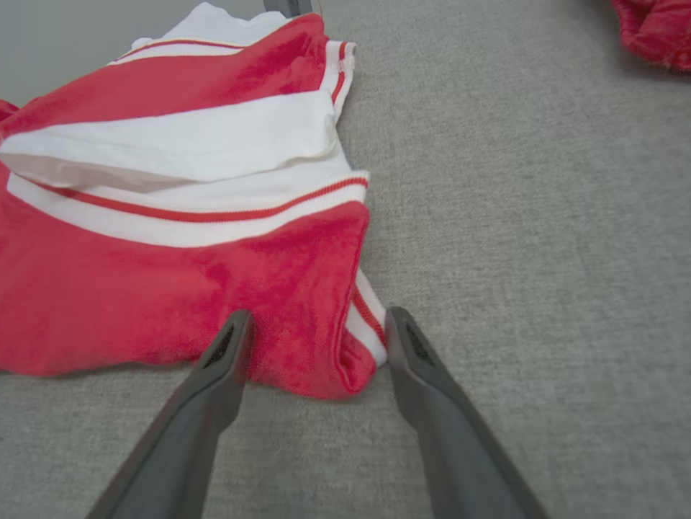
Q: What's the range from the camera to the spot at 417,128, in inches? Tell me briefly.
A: The camera sees the spot at 417,128 at a depth of 5.8in.
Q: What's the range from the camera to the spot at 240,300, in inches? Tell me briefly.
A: The camera sees the spot at 240,300 at a depth of 4.1in.
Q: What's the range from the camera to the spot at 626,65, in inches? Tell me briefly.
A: The camera sees the spot at 626,65 at a depth of 6.0in.
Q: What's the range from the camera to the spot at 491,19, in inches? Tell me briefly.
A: The camera sees the spot at 491,19 at a depth of 7.6in.
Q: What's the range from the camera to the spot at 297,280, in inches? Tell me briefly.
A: The camera sees the spot at 297,280 at a depth of 4.0in.
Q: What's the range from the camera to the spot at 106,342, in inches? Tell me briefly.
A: The camera sees the spot at 106,342 at a depth of 4.0in.
